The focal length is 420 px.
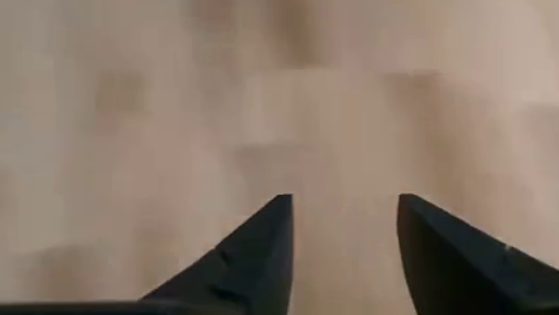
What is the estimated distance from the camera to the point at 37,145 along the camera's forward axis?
30.4 centimetres

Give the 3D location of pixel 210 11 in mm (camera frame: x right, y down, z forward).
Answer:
(-51, -110, 320)

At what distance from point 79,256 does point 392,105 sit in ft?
0.75

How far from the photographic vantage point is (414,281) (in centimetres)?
9.4

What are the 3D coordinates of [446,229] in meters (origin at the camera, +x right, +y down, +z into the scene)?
(0.033, 0.014, 0.083)

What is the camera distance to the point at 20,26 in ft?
1.08

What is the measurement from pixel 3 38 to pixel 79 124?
3.82 inches

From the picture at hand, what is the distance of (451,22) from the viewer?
301 millimetres

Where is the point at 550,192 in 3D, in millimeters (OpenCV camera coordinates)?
(178, 23, 266)

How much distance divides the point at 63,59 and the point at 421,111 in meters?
0.26

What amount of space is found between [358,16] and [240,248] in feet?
0.89

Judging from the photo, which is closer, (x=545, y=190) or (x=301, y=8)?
(x=545, y=190)

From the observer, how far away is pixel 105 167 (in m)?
0.29

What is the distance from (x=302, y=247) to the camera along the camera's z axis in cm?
27.2

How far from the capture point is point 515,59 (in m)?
0.29

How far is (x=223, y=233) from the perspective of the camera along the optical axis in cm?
27.8

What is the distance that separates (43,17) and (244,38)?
15.5 cm

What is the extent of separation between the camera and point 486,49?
294 mm

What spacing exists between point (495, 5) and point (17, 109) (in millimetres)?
356
